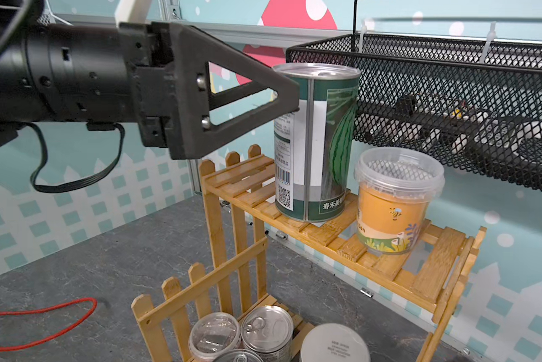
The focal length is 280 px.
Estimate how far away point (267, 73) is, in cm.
18.5
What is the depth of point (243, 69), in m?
0.176
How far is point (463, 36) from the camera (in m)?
0.376
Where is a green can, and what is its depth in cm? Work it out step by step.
Position in the image: (314, 130)
Edge pixels: (274, 142), (351, 142)
Span in pixels = 351 - 274 = 77 px
Physical span ≈ 6.7 cm
Distance from the camera = focal length × physical span / span in pixels = 280 × 6.7 / 77 = 24.4 cm
